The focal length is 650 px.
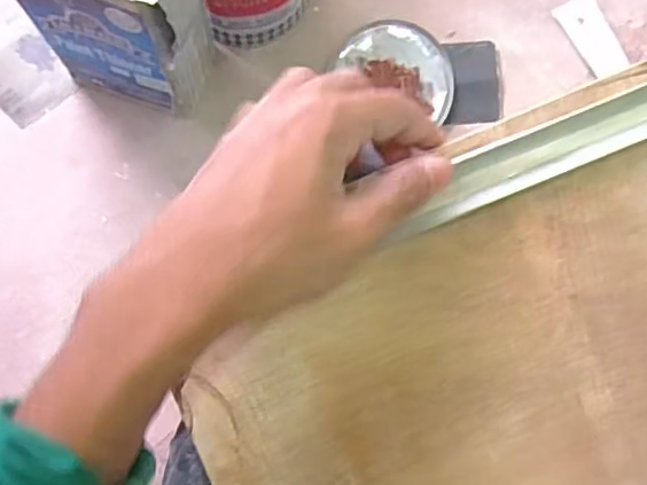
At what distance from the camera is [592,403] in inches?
12.68

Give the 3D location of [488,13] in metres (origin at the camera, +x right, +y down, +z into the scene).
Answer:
(0.199, -0.265, 0.841)

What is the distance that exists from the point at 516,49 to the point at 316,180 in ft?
2.151

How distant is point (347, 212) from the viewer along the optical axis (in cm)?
26.4

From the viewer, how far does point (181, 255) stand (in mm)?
244

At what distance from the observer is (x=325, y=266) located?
0.261 meters

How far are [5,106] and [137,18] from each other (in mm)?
273

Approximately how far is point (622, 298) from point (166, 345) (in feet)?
0.740

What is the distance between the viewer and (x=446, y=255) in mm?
325

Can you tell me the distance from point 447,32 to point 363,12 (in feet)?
0.343

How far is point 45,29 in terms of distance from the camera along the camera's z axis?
686mm

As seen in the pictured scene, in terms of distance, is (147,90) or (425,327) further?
(147,90)

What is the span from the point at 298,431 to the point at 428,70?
0.581 metres

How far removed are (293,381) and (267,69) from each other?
55.2cm

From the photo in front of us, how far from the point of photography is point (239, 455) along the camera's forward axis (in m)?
0.320

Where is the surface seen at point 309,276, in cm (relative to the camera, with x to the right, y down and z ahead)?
(-0.5, 1.5, 25.8)

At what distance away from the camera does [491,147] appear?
323mm

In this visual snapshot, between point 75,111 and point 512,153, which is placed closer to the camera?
point 512,153

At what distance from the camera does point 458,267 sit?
325mm

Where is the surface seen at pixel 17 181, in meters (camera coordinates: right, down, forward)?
(-0.349, -0.063, 0.776)
